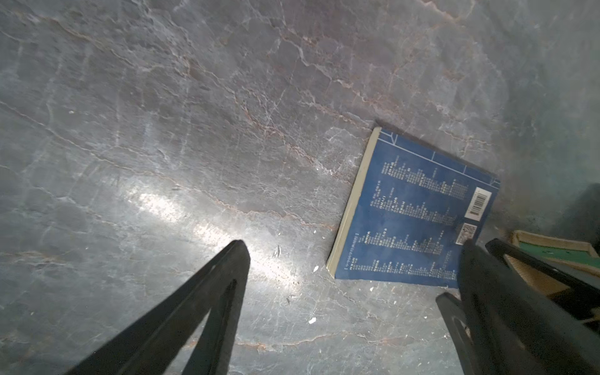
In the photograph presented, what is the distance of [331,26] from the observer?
16.3 cm

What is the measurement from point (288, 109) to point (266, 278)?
129 mm

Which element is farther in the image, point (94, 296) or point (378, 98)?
point (378, 98)

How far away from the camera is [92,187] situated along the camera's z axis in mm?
119

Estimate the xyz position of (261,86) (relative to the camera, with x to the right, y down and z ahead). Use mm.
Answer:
(-28, -63, 149)

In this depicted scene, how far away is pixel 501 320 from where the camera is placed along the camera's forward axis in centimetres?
7.1

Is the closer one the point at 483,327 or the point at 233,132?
the point at 483,327

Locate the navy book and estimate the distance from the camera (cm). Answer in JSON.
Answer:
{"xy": [412, 214], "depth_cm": 21.2}

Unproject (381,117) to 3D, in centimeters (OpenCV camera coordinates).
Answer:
(7.5, -5.5, 19.3)

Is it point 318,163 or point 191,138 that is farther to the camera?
point 318,163

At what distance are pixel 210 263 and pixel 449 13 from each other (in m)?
0.27

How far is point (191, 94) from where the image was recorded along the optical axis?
0.13 m

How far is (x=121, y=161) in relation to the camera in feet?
0.40

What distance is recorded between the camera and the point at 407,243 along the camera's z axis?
0.723ft

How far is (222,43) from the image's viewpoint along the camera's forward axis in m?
0.14

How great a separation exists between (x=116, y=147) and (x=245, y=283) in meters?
0.10

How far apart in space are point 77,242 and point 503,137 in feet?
1.27

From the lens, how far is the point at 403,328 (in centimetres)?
27.2
